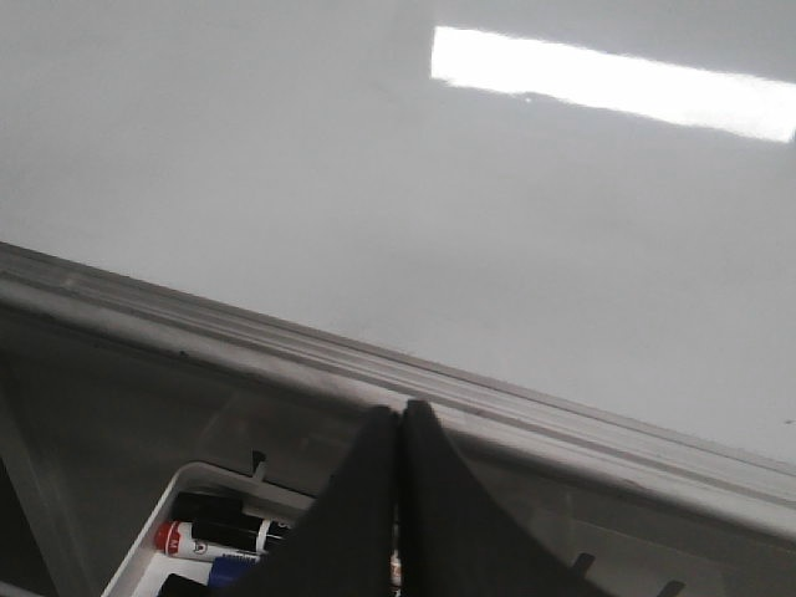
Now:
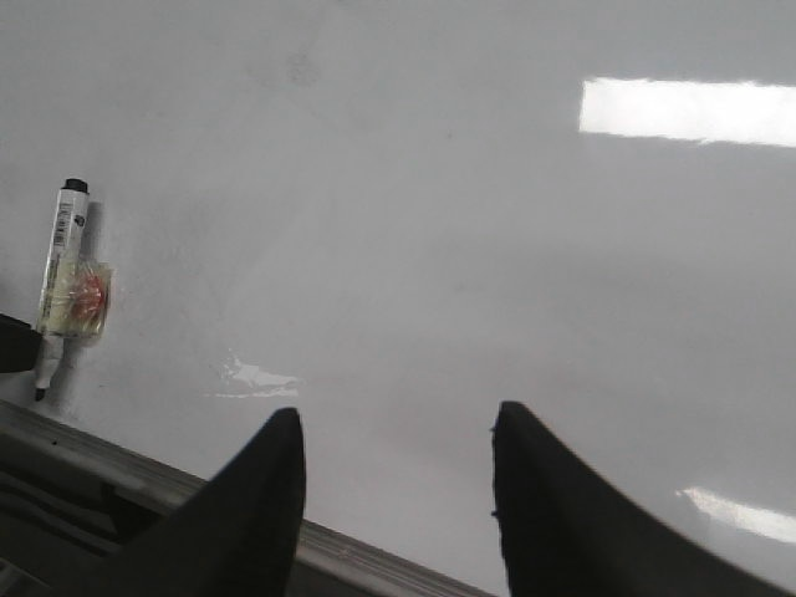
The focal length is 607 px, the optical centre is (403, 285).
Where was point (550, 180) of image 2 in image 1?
out of view
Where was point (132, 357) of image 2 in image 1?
out of view
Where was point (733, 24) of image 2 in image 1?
out of view
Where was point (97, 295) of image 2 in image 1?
out of view
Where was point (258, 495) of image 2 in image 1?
on the gripper
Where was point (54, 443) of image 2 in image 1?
out of view
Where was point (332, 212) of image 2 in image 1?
out of view
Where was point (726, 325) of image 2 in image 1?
out of view
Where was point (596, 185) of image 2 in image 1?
out of view
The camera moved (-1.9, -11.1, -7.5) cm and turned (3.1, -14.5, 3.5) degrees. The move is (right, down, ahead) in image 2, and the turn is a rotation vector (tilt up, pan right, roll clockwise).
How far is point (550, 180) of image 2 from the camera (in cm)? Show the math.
Match in image 1: out of view, so can't triangulate
Depth by eye ≈ 28.8 cm
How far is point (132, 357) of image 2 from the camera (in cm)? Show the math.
Match in image 1: out of view, so can't triangulate
Depth by eye ≈ 36.3 cm
